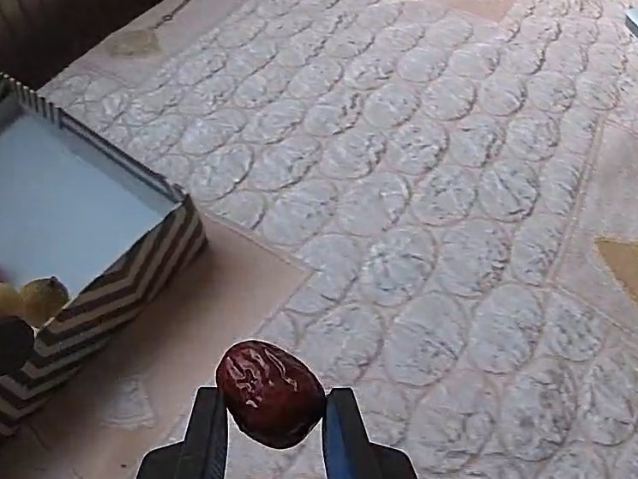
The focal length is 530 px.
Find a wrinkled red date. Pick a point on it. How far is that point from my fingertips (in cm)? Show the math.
Where the fingertips would meet: at (267, 416), depth ~ 12.9 cm
Wrinkled red date: at (276, 399), depth ~ 11.6 cm
Ahead = object depth - fingertip depth = 11.6 - 12.9 = -1.3 cm
Right of the fingertips ~ 0.2 cm
Down from the fingertips ~ -0.8 cm
Total distance = sqrt(ahead**2 + right**2 + down**2) = sqrt((-1.3)**2 + 0.2**2 + (-0.8)**2) = 1.5 cm
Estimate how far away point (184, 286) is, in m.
0.24
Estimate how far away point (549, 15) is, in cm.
32.5
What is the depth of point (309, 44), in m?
0.34
